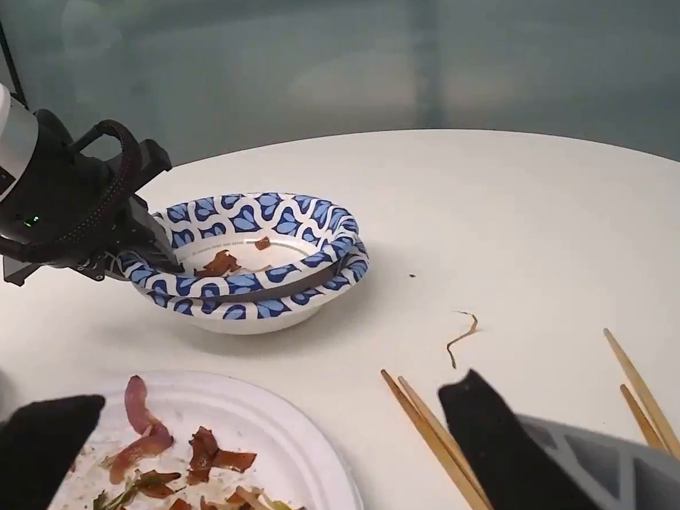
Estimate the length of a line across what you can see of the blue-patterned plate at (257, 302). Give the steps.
Actual size ≈ 16.6 cm
Edge pixels: (129, 281), (362, 244)
Size in pixels = √((362 - 129)² + (281 - 244)²) = 236 px
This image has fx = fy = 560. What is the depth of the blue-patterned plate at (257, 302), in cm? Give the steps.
Depth = focal length × actual size / size in pixels = 560 × 16.6 / 236 = 39.4 cm
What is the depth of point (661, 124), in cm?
70.1
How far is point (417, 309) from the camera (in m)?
0.41
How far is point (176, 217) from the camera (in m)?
0.49
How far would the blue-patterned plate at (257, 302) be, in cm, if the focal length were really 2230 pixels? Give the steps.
Depth = focal length × actual size / size in pixels = 2230 × 16.6 / 236 = 156.9 cm
